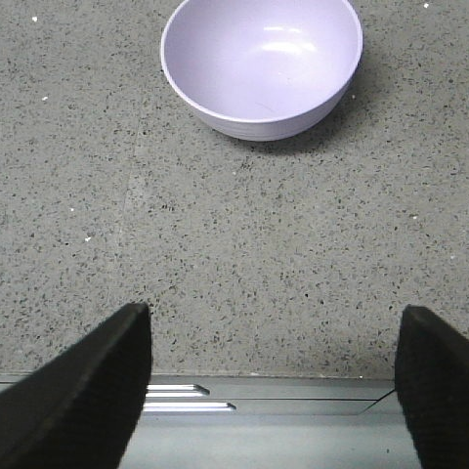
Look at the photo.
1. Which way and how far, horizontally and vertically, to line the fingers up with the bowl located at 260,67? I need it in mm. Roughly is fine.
Move 9mm to the left and 46mm up to align with the bowl located at 260,67.
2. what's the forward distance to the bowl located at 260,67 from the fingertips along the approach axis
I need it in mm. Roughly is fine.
281mm from the fingertips.
